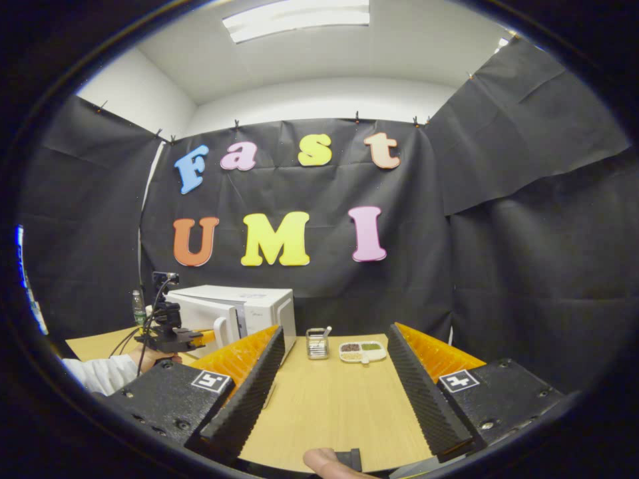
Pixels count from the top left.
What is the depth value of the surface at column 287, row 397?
38.1 cm.

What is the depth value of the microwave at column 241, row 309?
57.1 cm.

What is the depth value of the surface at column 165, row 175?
101.9 cm.

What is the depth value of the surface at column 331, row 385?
44.0 cm.

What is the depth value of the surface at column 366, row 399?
35.9 cm.

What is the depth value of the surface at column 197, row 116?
115.2 cm.

